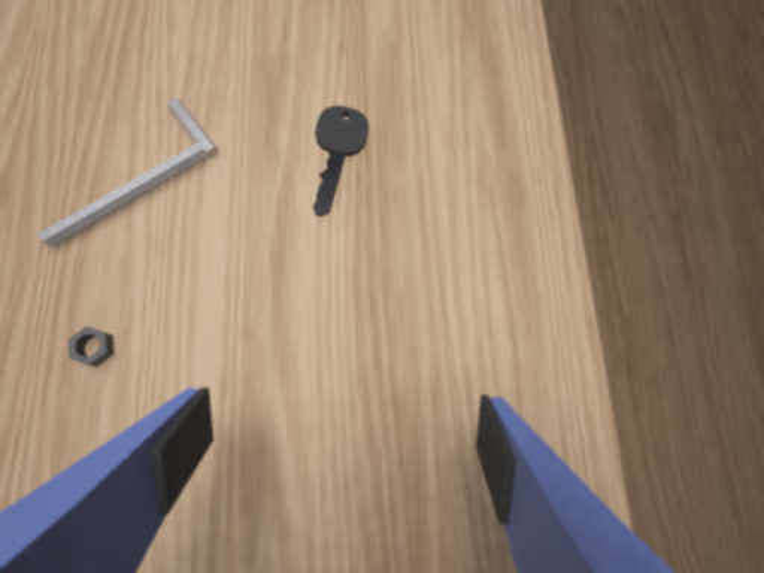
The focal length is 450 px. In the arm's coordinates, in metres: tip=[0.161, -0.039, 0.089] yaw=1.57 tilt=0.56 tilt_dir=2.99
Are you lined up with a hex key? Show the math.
Hex key: at (141, 182)
Where the gripper would land: (343, 415)
Error right in the picture ≈ -0.087 m
Error up in the picture ≈ 0.091 m
Picture right, in the arm's axes = (cos(yaw), sin(yaw)) = (cos(1.57), sin(1.57)) = (0.001, 1.000)
Picture up, in the arm's axes = (-sin(yaw), cos(yaw)) = (-1.000, 0.001)
Move = error right × picture right + error up × picture up = -0.087 × (0.001, 1.000) + 0.091 × (-1.000, 0.001) = (-0.091, -0.087) m
Goal = tip + move = (0.161, -0.039) + (-0.091, -0.087) = (0.070, -0.126) m
Distance to move = √((-0.091)² + (-0.087)²) = 0.126 m
Lined up (within 0.02 m)? 0.126 ≥ 0.02, so no
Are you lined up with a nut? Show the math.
Nut: at (82, 340)
Where the gripper would land: (343, 415)
Error right in the picture ≈ -0.099 m
Error up in the picture ≈ 0.025 m
Picture right, in the arm's axes = (cos(yaw), sin(yaw)) = (cos(1.57), sin(1.57)) = (0.001, 1.000)
Picture up, in the arm's axes = (-sin(yaw), cos(yaw)) = (-1.000, 0.001)
Move = error right × picture right + error up × picture up = -0.099 × (0.001, 1.000) + 0.025 × (-1.000, 0.001) = (-0.025, -0.099) m
Goal = tip + move = (0.161, -0.039) + (-0.025, -0.099) = (0.136, -0.138) m
Distance to move = √((-0.025)² + (-0.099)²) = 0.102 m
Lined up (within 0.02 m)? 0.102 ≥ 0.02, so no
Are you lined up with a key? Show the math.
Key: at (337, 146)
Where the gripper would land: (343, 415)
Error right in the picture ≈ -0.007 m
Error up in the picture ≈ 0.116 m
Picture right, in the arm's axes = (cos(yaw), sin(yaw)) = (cos(1.57), sin(1.57)) = (0.001, 1.000)
Picture up, in the arm's axes = (-sin(yaw), cos(yaw)) = (-1.000, 0.001)
Move = error right × picture right + error up × picture up = -0.007 × (0.001, 1.000) + 0.116 × (-1.000, 0.001) = (-0.116, -0.007) m
Goal = tip + move = (0.161, -0.039) + (-0.116, -0.007) = (0.045, -0.046) m
Distance to move = √((-0.116)² + (-0.007)²) = 0.116 m
Lined up (within 0.02 m)? 0.116 ≥ 0.02, so no
